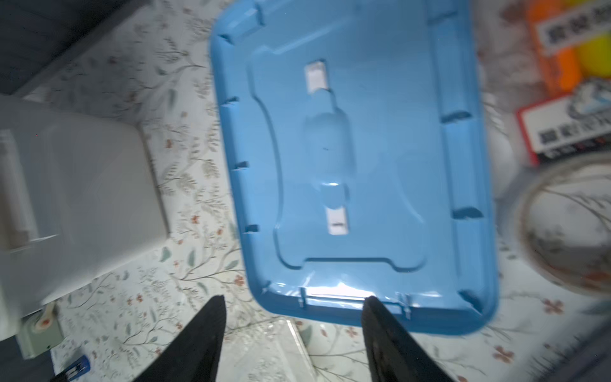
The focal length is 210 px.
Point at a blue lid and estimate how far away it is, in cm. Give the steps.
Position in the image: (363, 149)
Opposite edges: (229, 177), (488, 155)
Span in pixels = sqrt((488 - 229)^2 + (177 - 155)^2) = 260 px
True span ≈ 25.1 cm
Distance from the camera = focal length * true span / span in pixels = 210 * 25.1 / 260 = 20.3 cm
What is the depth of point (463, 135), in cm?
17.5
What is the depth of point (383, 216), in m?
0.207
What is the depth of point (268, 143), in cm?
24.7
